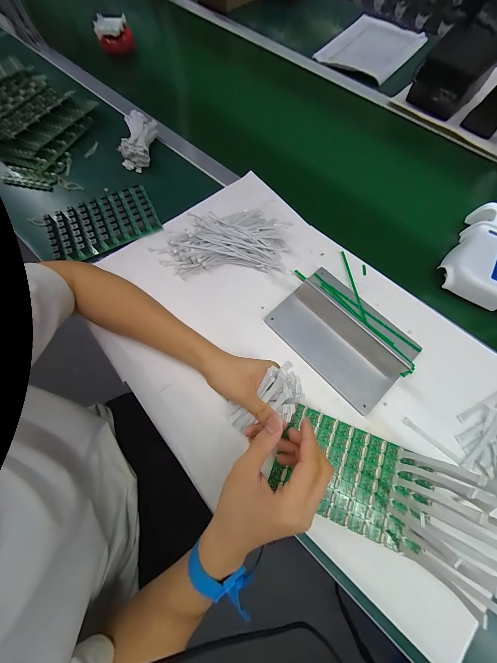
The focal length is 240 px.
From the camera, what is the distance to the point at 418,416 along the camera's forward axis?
0.343m

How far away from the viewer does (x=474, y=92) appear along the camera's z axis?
588 mm

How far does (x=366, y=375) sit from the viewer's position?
0.348m

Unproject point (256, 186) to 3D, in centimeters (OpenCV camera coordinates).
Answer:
(1.6, -28.0, 46.7)

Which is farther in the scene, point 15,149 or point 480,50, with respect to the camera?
point 480,50

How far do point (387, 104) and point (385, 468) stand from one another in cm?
78.1

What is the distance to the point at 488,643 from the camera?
348 mm

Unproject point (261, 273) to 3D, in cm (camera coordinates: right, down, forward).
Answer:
(2.3, -9.8, 41.0)

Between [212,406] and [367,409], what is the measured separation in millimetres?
219

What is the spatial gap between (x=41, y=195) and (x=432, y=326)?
745 millimetres

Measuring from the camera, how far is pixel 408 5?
53.88 inches

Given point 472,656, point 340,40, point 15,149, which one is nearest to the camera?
point 472,656

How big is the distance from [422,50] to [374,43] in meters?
0.132

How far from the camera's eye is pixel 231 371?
0.999ft

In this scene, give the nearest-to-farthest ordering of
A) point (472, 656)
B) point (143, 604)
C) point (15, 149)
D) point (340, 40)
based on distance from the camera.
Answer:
point (143, 604), point (472, 656), point (15, 149), point (340, 40)

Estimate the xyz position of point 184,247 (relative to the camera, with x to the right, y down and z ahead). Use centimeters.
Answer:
(-10.6, -13.9, 40.2)

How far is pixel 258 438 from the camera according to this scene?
0.244 metres

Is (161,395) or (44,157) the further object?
(44,157)

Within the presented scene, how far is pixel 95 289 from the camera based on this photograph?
33.6 centimetres

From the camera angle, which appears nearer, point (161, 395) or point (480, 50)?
point (161, 395)

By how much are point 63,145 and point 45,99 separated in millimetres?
102

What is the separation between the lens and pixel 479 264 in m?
0.369

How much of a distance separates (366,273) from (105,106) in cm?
68.9
